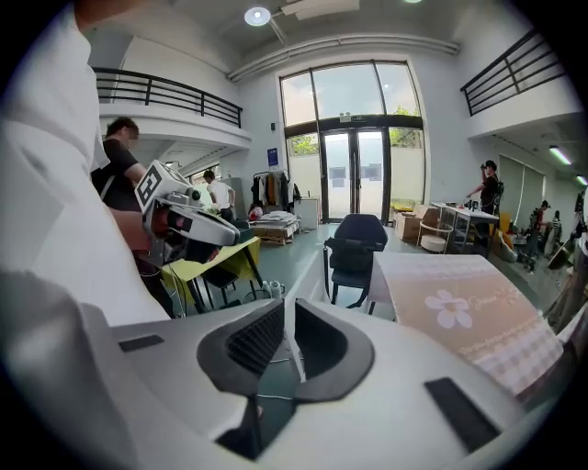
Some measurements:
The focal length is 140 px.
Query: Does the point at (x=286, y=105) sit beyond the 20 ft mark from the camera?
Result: no
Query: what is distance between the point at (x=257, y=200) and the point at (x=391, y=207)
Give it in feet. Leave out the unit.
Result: 11.3
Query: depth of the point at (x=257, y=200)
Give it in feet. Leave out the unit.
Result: 11.7
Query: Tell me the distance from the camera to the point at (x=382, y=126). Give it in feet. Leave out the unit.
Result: 8.0
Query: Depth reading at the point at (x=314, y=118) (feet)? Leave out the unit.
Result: 9.7
